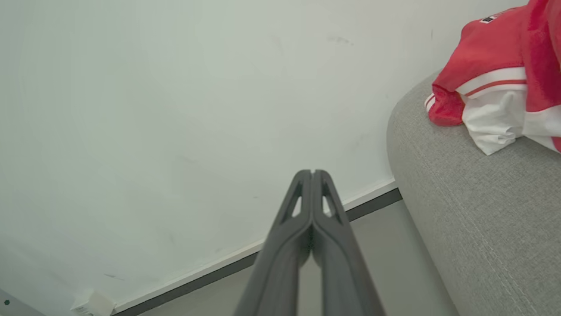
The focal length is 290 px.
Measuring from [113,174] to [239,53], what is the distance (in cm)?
43.3

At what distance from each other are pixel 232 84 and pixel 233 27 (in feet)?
0.357

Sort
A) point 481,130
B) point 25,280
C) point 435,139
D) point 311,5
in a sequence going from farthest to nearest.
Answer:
point 25,280 > point 311,5 > point 435,139 > point 481,130

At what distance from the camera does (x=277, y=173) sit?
28.14 inches

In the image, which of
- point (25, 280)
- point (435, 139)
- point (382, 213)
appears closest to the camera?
point (435, 139)

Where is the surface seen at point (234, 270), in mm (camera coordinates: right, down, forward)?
(-141, 345, 902)

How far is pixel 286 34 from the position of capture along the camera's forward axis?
55.0cm

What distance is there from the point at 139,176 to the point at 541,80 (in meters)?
0.769

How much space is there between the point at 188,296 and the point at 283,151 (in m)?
0.611

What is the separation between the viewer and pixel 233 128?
658 mm

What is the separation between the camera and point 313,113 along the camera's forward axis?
2.065 ft

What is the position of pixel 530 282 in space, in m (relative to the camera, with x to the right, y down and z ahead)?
(0.171, 0.086, 0.175)

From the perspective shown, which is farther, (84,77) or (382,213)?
(382,213)

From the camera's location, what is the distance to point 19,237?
2.835 ft

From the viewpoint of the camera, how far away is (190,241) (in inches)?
33.22

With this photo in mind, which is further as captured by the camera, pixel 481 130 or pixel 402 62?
pixel 402 62

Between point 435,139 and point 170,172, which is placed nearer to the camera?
point 435,139

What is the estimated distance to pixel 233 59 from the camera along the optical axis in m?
0.581

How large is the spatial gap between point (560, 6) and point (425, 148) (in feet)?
0.662

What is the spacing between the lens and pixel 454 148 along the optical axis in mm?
293

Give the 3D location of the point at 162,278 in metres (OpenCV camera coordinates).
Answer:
(-0.363, 0.370, 0.929)

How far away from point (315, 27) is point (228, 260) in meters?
0.677

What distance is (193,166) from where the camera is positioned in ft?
2.341
